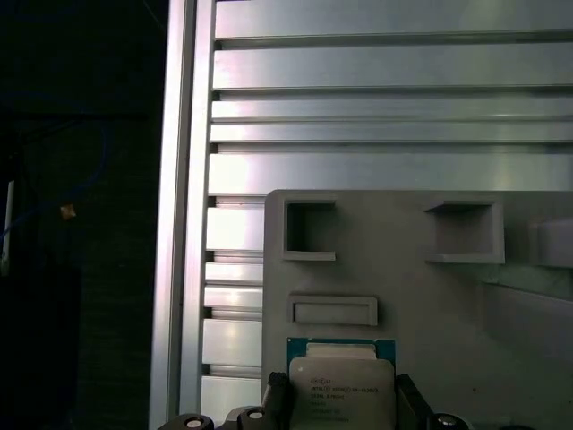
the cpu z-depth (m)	0.125
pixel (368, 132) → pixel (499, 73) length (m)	0.099
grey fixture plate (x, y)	(403, 287)
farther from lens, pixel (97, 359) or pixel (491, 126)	pixel (97, 359)
